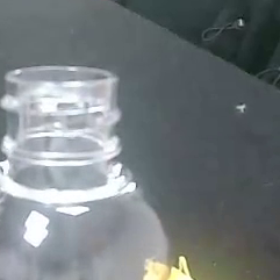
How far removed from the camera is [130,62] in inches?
16.62

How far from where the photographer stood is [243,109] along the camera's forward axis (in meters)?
0.420

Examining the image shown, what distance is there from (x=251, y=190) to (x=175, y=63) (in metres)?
0.138

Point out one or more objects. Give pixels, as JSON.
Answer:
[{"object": "held bottle", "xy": [61, 204]}]

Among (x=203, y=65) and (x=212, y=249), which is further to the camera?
(x=203, y=65)

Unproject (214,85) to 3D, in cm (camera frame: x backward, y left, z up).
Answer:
(-43.4, -5.7, 4.2)

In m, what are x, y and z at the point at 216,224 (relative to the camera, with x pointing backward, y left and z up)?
(-0.312, -0.044, -0.049)

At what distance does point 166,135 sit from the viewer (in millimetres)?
363

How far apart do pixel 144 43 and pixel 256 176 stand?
0.504 ft

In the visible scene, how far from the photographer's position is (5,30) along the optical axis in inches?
15.69

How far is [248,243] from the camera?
0.309 metres

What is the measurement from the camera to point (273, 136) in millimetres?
405

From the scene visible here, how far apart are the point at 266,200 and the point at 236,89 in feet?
0.400

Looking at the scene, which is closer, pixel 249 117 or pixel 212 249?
pixel 212 249

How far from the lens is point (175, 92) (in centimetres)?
40.8

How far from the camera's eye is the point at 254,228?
32.1 centimetres

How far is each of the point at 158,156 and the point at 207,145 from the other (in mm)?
43
